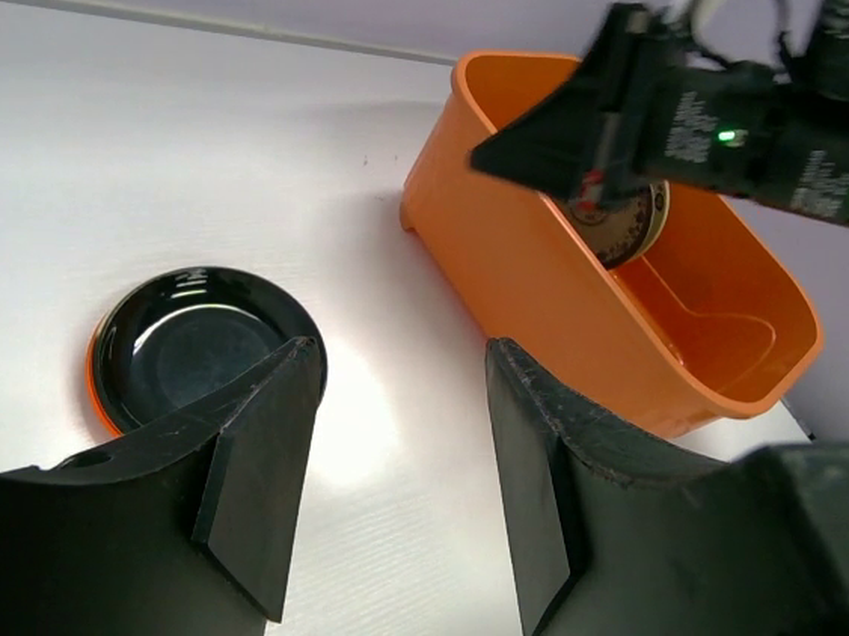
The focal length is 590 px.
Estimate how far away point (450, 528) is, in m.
0.429
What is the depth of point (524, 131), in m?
0.324
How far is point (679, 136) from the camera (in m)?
0.270
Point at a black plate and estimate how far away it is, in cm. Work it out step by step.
Location: (193, 327)
Edge pixels: (88, 364), (311, 318)
Apparent size = √((311 - 88)² + (364 - 318)²) = 228 px
Physical size ≈ 15.0 cm
Depth = focal length × physical size / apparent size = 590 × 15.0 / 228 = 38.8 cm
